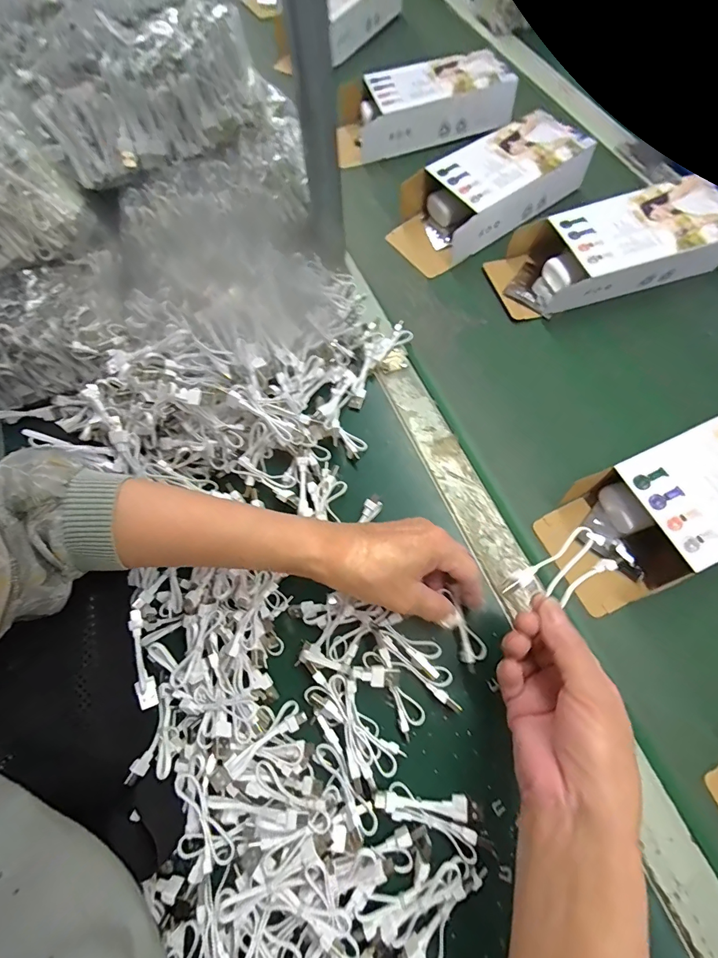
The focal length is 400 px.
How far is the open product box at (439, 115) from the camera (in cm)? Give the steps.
Endpoints: (338, 129), (517, 89)
Real size ≈ 26.3 cm
Size in pixels = sqrt((517 - 338)^2 + (129 - 89)^2) = 183 px
Depth = focal length * real size / size in pixels = 400 * 26.3 / 183 = 57.5 cm
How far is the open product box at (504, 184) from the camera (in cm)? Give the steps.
Endpoints: (392, 247), (581, 132)
Real size ≈ 27.5 cm
Size in pixels = sqrt((581 - 392)^2 + (247 - 132)^2) = 221 px
Depth = focal length * real size / size in pixels = 400 * 27.5 / 221 = 49.8 cm
